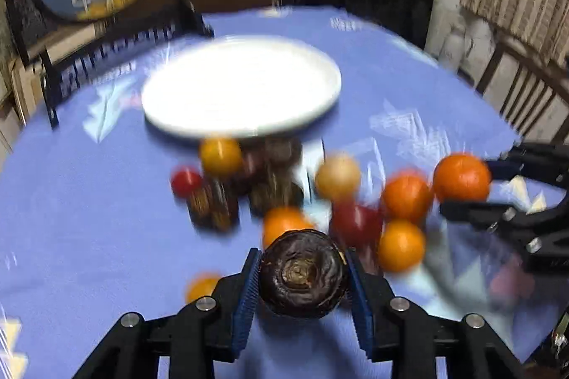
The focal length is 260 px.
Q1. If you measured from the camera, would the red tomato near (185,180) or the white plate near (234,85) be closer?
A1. red tomato

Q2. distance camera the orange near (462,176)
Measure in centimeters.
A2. 14.4

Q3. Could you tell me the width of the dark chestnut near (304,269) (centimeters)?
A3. 3.7

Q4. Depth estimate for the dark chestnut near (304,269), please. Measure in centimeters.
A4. 10.3

